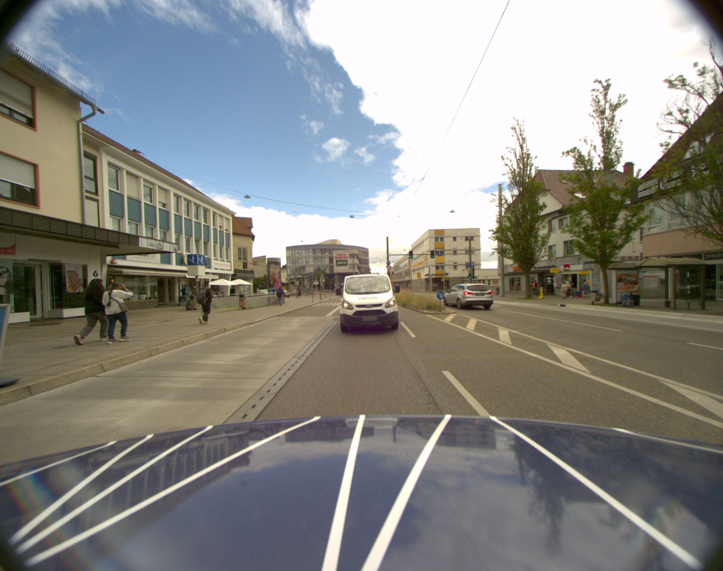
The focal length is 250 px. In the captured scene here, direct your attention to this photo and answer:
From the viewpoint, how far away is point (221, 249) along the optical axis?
2746 centimetres

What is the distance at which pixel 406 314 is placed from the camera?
1358cm

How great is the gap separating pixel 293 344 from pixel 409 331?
13.0 ft

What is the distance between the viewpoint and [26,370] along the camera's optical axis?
4795mm

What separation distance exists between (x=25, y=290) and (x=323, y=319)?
1337 centimetres

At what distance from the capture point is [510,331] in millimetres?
8308

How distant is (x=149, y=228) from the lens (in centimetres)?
1823

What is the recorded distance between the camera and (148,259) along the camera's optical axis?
1776 centimetres

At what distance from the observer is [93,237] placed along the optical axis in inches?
385

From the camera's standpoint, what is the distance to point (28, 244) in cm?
930

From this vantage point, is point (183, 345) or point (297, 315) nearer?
point (183, 345)

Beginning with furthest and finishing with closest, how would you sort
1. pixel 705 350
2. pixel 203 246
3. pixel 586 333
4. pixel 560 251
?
1. pixel 560 251
2. pixel 203 246
3. pixel 586 333
4. pixel 705 350

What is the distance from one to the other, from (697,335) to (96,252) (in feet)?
74.6

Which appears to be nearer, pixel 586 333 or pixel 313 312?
pixel 586 333

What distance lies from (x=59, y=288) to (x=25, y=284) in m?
1.61

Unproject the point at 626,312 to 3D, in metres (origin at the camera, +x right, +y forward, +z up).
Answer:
(13.61, 13.13, -1.28)

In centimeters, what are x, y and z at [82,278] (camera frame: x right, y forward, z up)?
(-1231, 1117, 43)

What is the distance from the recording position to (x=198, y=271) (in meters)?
17.0

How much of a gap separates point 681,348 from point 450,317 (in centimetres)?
672

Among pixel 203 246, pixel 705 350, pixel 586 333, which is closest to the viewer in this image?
pixel 705 350

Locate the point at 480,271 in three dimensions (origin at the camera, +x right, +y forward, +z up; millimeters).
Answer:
(26424, 56966, 3875)

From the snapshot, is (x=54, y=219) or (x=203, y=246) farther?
(x=203, y=246)

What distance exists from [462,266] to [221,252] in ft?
168
